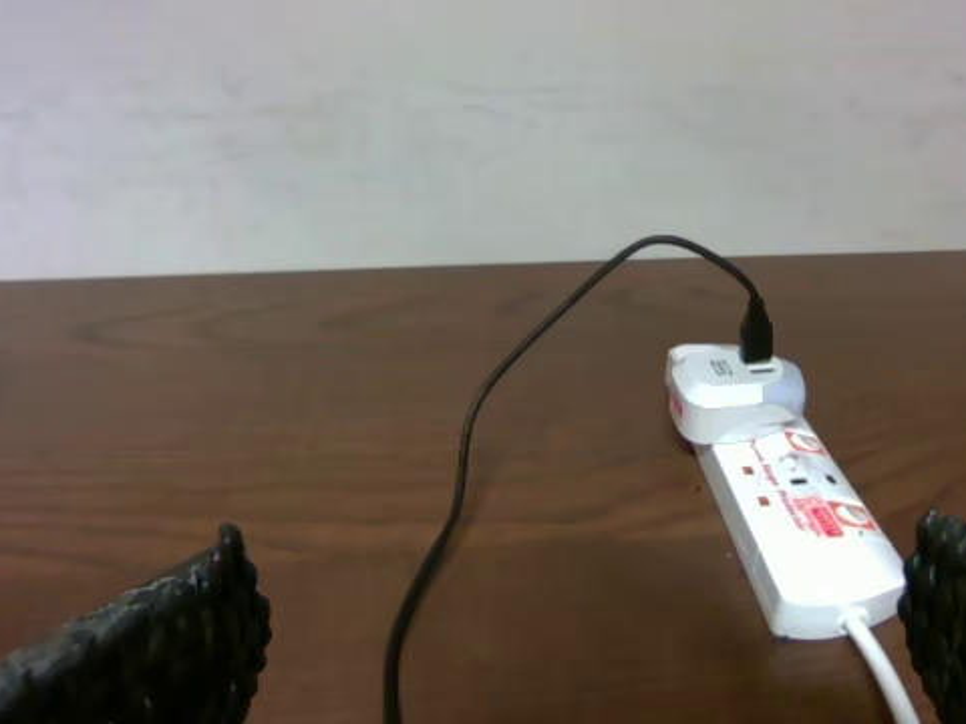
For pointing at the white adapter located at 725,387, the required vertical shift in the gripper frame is down.
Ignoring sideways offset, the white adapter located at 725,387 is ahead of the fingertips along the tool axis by 9.2 in.
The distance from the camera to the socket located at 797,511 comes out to 12.2 in.
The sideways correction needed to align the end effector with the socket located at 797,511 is 4.2 in right.
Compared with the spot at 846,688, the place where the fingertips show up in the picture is higher.
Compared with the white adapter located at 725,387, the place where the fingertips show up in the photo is lower.
